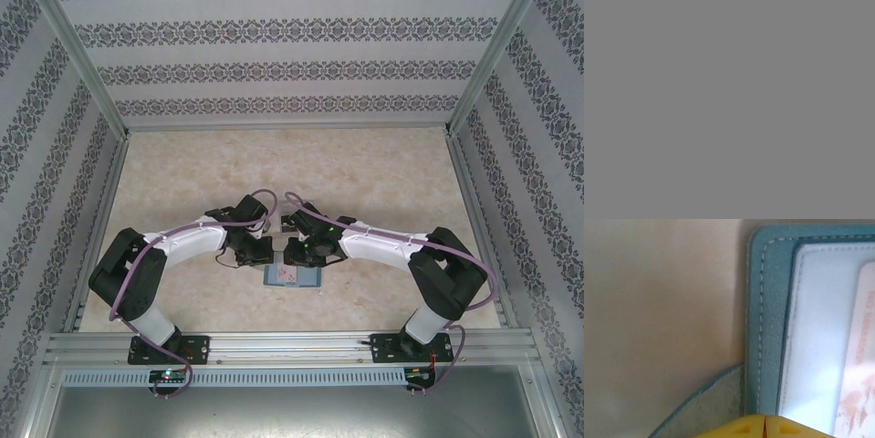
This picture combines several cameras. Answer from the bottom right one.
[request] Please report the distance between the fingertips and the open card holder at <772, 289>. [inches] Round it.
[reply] roughly 2 in
